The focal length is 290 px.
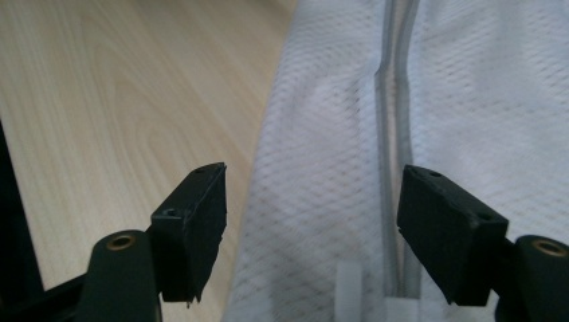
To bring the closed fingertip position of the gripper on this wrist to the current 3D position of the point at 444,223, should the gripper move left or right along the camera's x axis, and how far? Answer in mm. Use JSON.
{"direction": "right", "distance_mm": 31}

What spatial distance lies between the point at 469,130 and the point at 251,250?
133 mm

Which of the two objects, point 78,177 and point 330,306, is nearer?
point 330,306

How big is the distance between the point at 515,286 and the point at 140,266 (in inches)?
2.87

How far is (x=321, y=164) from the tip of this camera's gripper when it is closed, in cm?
4.1

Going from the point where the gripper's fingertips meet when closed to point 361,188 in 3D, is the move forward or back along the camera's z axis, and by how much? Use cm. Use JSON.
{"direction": "forward", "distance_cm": 3.1}

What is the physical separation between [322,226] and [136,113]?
127mm

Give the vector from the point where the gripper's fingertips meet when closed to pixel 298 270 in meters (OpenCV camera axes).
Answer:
(-0.003, 0.041, 0.014)

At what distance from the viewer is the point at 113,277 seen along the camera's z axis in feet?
0.17

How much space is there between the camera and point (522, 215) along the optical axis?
137 mm

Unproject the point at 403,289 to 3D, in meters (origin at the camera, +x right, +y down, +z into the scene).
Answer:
(0.050, 0.054, 0.122)

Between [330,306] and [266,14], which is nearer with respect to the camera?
[330,306]

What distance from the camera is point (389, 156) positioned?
0.501ft

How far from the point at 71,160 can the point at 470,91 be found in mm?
232

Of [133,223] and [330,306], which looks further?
[133,223]

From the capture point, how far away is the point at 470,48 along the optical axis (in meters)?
0.19

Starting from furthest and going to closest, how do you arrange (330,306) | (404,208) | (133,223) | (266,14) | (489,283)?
(266,14), (133,223), (330,306), (404,208), (489,283)

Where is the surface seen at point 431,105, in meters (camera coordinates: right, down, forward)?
(0.085, -0.032, 0.168)

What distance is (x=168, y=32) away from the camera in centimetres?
20.9

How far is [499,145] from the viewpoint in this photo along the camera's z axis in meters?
0.16

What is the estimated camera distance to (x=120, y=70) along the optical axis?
7.55 inches

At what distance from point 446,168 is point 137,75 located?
192 millimetres

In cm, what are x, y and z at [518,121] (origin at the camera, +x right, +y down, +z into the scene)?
(13.2, -2.2, 16.3)

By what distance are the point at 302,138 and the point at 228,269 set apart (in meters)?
0.08

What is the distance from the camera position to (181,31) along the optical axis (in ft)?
0.69

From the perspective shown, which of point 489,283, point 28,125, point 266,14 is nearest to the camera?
point 489,283

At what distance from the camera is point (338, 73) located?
0.18m
